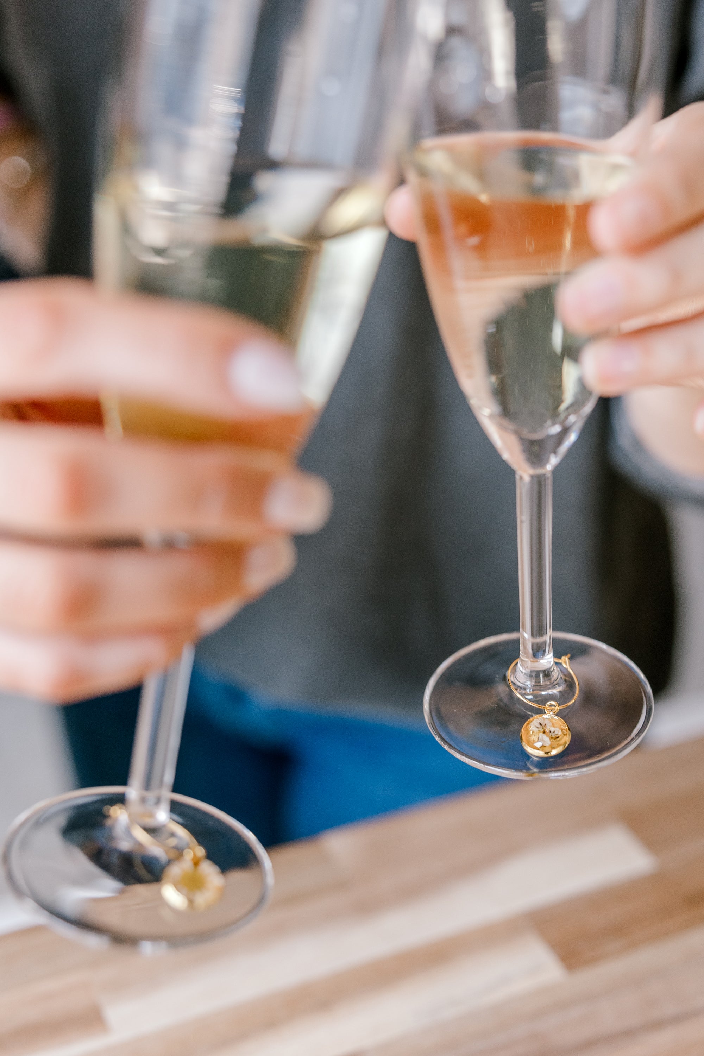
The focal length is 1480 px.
### Measure longest side of the glass base at (503,716). (in centimeters)
6.1

